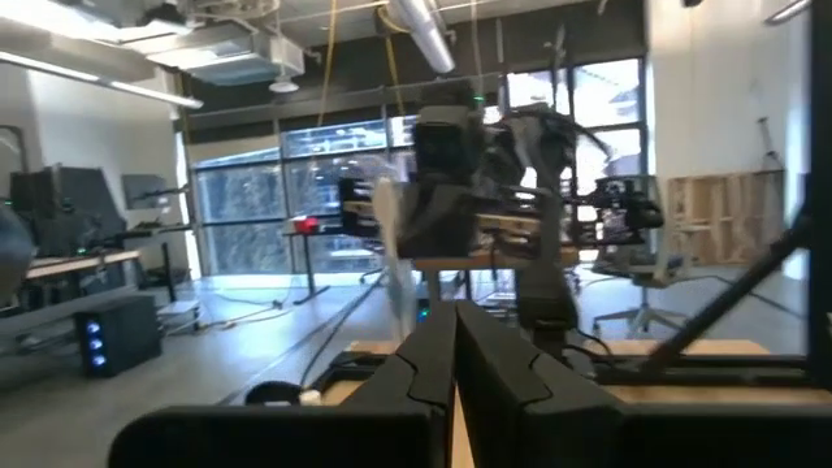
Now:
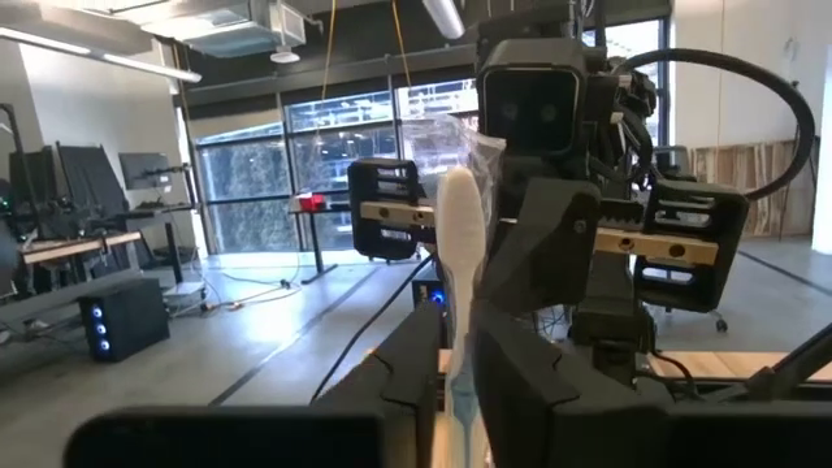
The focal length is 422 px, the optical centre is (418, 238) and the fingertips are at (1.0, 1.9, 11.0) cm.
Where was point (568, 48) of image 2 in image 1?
[459, 113]
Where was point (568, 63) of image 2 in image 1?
[457, 122]
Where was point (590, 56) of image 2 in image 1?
[472, 117]
